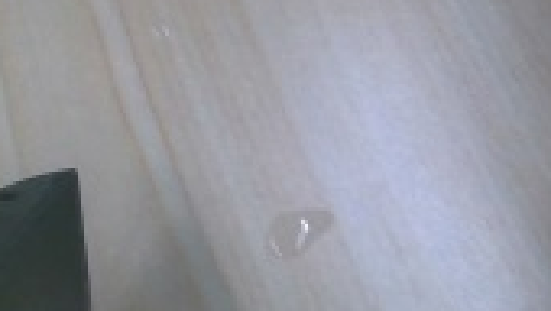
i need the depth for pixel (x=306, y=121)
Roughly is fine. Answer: ~121 millimetres.
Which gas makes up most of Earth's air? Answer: Nitrogen
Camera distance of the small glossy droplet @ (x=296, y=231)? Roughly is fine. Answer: ~112 millimetres.
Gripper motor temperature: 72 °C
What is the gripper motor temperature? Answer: The gripper motor temperature is 72 °C.
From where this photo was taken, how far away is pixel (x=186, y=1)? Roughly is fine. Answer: ~135 millimetres.
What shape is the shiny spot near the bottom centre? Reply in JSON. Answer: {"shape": "irregular teardrop"}
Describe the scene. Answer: A pale, wood-grained surface fills most of the view, with a shiny, clear-looking spot near the bottom centre. Part of a dark object shows at the lower left edge, and there are small bright glints near the top left.
